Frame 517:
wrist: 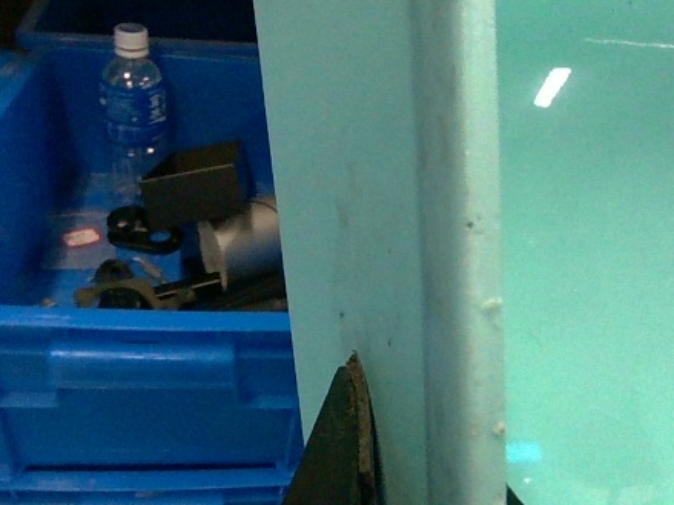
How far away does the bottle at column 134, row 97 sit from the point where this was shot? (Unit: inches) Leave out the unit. 23
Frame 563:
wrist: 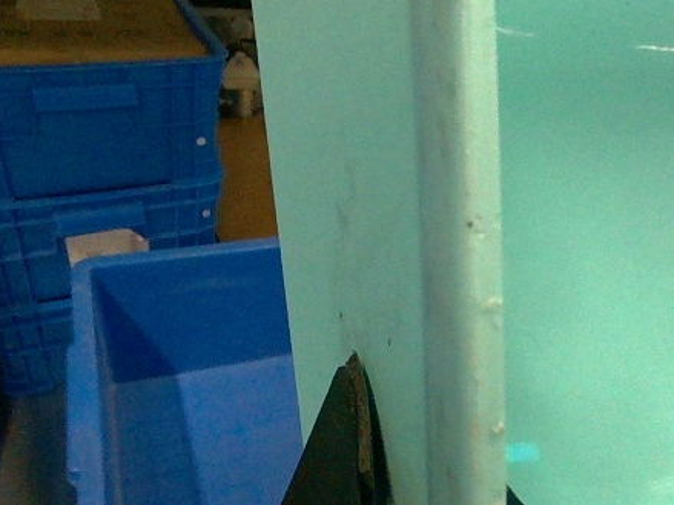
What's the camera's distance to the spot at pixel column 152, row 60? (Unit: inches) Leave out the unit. 26
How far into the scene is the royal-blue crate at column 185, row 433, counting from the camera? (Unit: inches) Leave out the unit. 25
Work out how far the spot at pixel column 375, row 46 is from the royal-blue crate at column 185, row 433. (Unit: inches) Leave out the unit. 24
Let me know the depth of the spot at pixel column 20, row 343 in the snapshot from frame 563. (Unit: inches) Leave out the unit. 31
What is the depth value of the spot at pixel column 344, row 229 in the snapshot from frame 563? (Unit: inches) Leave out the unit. 4
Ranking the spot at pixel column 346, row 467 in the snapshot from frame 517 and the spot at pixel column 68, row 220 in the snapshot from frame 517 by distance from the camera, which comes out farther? spot at pixel column 68, row 220 in the snapshot from frame 517
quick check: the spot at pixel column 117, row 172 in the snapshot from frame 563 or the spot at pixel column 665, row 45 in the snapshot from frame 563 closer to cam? spot at pixel column 665, row 45 in the snapshot from frame 563
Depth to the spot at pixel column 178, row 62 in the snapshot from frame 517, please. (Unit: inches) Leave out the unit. 25
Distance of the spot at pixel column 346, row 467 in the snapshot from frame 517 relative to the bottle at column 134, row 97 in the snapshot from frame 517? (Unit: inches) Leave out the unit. 23
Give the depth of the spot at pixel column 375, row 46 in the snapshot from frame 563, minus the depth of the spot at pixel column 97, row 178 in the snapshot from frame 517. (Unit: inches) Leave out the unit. -25
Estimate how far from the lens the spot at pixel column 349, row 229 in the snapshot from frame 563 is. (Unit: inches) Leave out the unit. 4
